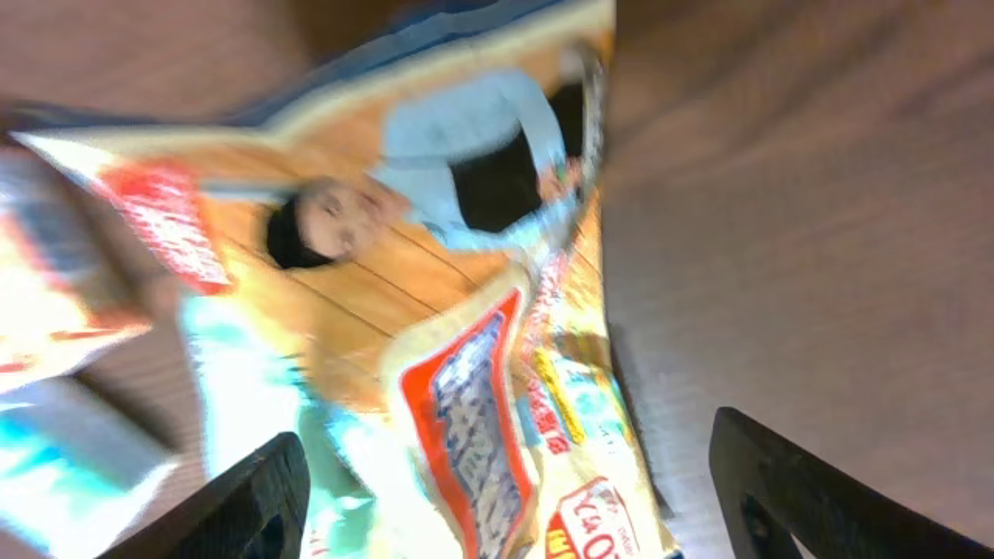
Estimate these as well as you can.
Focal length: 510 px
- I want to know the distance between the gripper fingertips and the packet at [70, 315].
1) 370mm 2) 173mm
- 2
